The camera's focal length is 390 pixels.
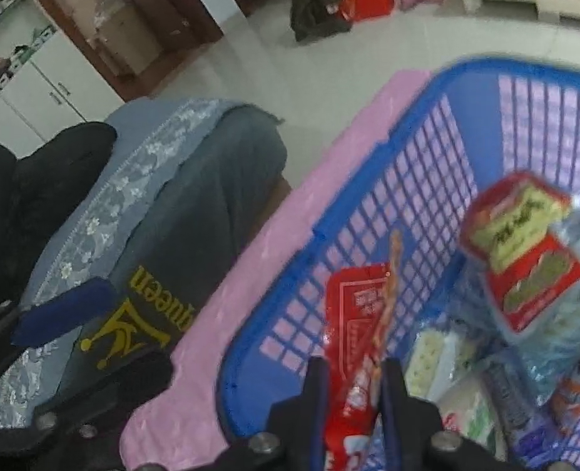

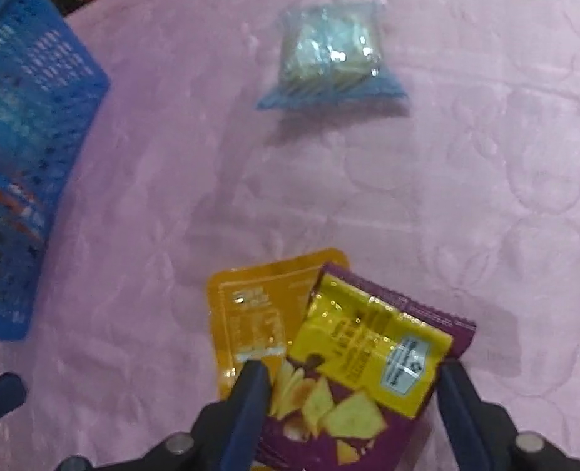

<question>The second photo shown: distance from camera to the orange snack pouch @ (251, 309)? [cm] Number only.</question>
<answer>15.9</answer>
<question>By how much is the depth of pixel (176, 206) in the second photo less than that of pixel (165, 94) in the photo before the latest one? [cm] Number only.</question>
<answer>212.5</answer>
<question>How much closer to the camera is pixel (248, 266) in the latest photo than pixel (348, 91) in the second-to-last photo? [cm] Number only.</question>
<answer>112.1</answer>
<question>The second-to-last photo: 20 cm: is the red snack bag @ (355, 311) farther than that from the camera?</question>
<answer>no</answer>
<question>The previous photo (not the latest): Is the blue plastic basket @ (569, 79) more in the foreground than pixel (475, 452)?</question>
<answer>no</answer>
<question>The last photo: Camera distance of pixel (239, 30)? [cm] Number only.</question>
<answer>23.8</answer>
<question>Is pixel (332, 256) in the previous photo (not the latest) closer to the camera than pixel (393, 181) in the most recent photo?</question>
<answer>no</answer>
